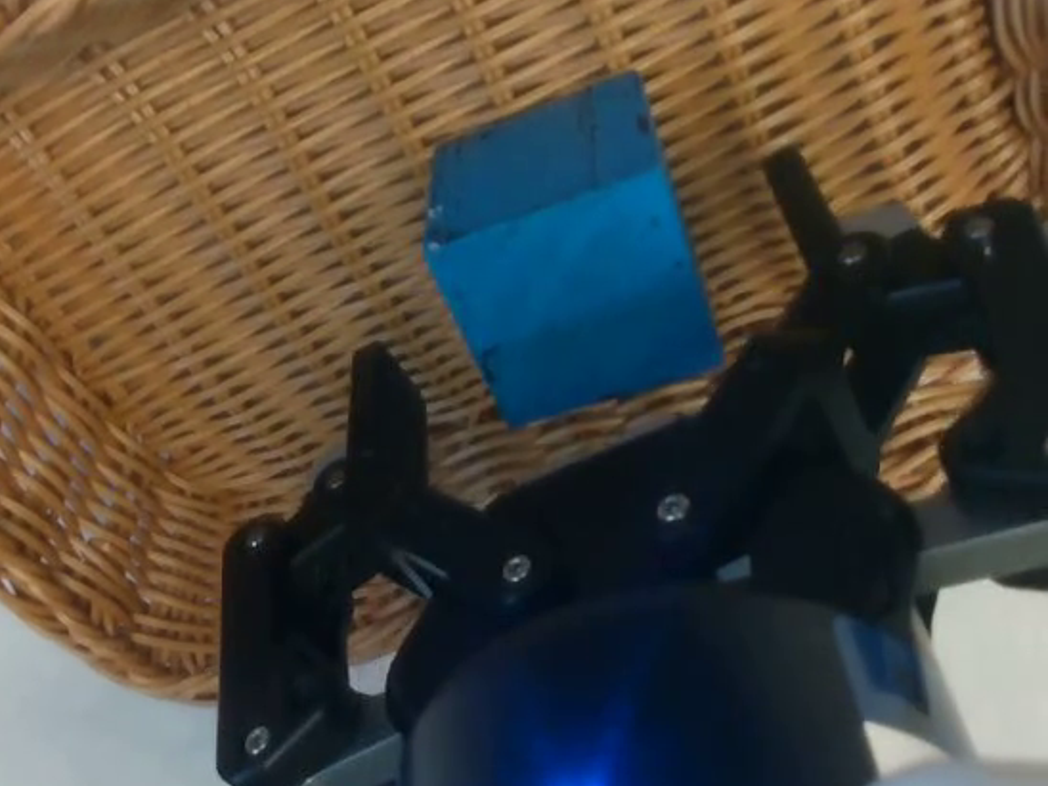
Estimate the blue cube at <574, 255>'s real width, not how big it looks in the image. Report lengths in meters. 0.05 m
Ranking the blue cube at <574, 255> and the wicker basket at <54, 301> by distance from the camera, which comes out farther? the wicker basket
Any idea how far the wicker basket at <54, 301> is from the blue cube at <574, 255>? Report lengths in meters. 0.14 m
